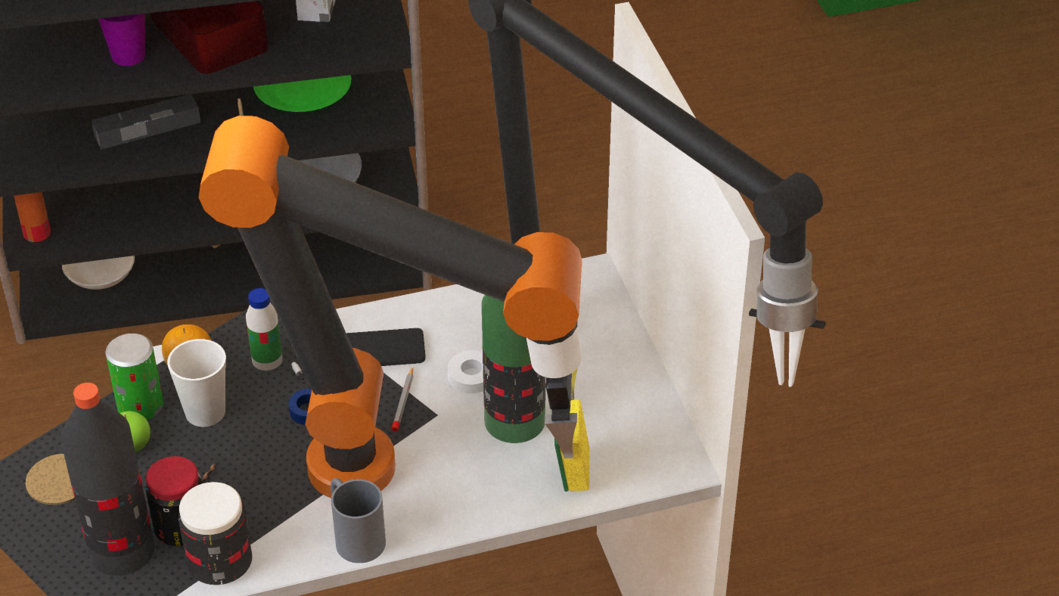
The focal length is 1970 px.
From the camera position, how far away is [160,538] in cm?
265.8

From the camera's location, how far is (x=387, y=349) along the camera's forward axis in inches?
115.14

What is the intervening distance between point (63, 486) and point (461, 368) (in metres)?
0.59

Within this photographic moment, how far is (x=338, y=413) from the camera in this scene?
261.0cm

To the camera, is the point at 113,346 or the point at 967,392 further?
the point at 967,392

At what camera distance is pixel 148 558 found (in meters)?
2.64

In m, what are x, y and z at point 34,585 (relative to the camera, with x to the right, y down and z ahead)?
(-0.881, 0.512, 3.501)

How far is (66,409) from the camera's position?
3.81m

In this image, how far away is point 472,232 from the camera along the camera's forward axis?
2438 millimetres

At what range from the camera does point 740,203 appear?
2.47 metres

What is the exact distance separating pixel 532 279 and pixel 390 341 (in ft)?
1.84

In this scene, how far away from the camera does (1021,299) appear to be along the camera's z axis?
13.223 feet

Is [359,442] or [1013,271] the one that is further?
[1013,271]

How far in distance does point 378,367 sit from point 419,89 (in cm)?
113.0

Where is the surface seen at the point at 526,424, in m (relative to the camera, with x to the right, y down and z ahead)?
(-0.005, 0.179, 2.778)

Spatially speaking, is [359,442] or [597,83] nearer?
[597,83]

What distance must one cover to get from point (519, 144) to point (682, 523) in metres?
0.67
